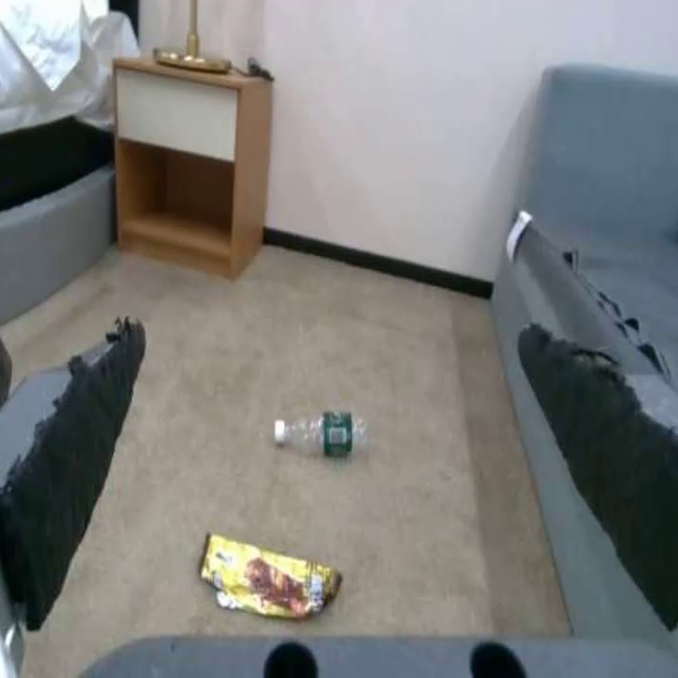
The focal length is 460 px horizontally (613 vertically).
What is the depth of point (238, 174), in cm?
135.2
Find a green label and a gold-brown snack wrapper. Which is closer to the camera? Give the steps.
Green label: at (338, 434), depth ≈ 86.6 cm
Gold-brown snack wrapper: at (269, 585), depth ≈ 65.1 cm
Comparison: 65.1 < 86.6
Answer: gold-brown snack wrapper
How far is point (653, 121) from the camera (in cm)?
120.7
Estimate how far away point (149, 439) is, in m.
0.861
